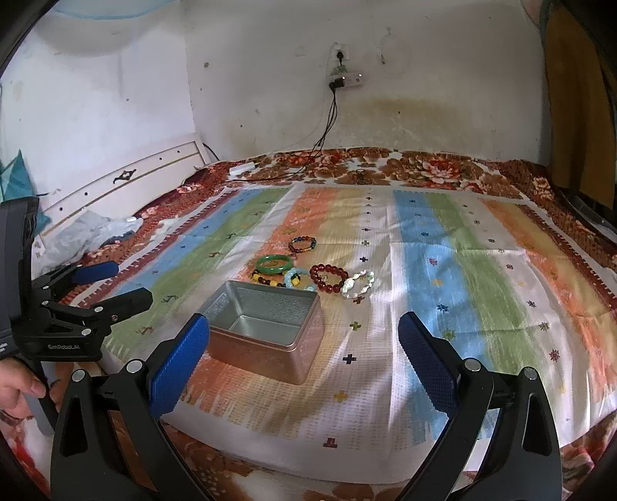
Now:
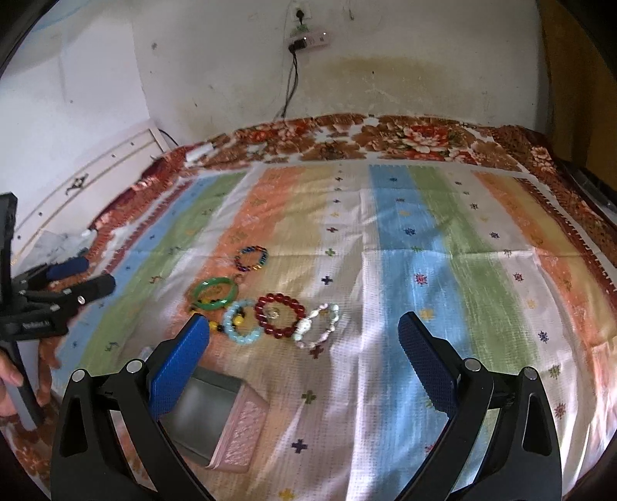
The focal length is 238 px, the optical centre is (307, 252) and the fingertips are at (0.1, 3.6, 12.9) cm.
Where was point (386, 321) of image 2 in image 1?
[408, 286]
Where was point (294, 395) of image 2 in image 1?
[343, 325]
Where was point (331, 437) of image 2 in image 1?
[374, 349]
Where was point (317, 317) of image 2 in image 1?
[358, 279]
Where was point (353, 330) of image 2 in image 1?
[385, 287]
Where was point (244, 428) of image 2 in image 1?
[306, 345]
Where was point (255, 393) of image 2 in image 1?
[314, 324]
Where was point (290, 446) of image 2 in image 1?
[342, 359]
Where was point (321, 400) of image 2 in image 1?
[365, 327]
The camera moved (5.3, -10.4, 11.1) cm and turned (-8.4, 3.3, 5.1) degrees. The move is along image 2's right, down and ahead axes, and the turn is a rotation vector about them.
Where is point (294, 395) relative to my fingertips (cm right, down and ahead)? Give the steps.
Match in image 1: (343, 325)
Lens distortion: too large to triangulate
Estimated depth ≈ 22.3 cm
Right of the camera ≈ -1.4 cm
Down from the camera ≈ 15.5 cm
From the fingertips = (right, down, depth) − fingertips = (-1.4, 15.5, 22.3) − (0.1, 3.6, 12.9) = (-1.5, 11.9, 9.4) cm
Between the fingers? no
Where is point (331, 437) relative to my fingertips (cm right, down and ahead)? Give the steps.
Match in image 1: (374, 349)
Lens distortion: too large to triangulate
Estimated depth ≈ 17.6 cm
Right of the camera ≈ 2.3 cm
Down from the camera ≈ 17.7 cm
From the fingertips = (right, down, depth) − fingertips = (2.3, 17.7, 17.6) − (0.1, 3.6, 12.9) = (2.2, 14.1, 4.7) cm
Between the fingers? no
